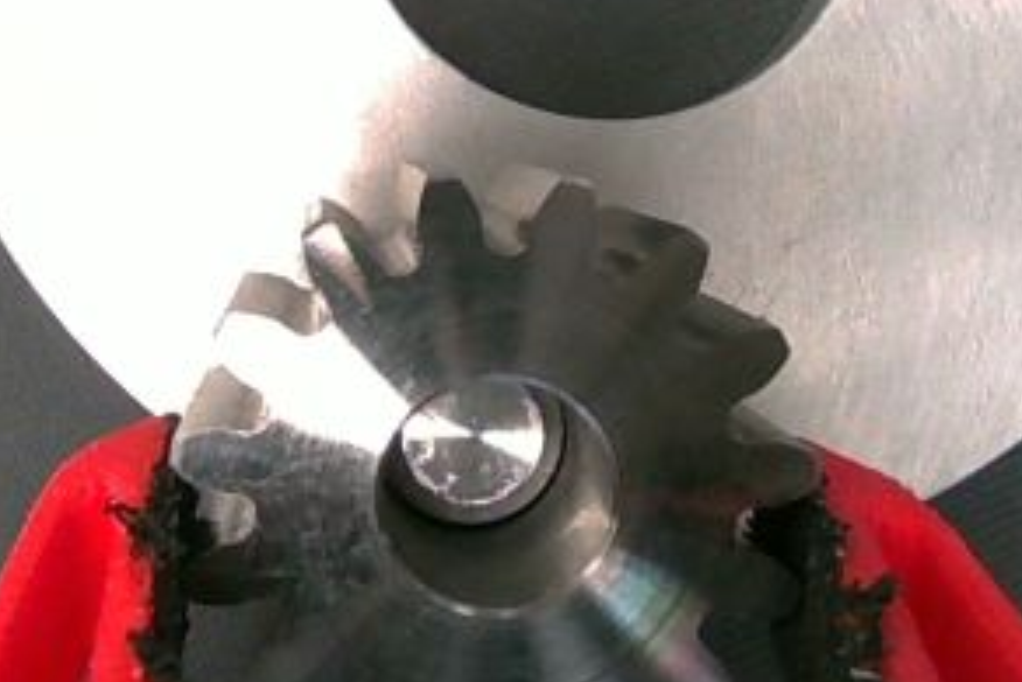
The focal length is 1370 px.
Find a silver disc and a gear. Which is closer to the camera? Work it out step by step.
Silver disc: at (964, 187), depth ≈ 13.1 cm
Gear: at (474, 449), depth ≈ 8.7 cm
Depths: 8.7 < 13.1
Closer: gear
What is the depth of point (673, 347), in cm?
8.6
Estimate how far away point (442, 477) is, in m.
0.09
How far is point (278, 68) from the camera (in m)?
0.13
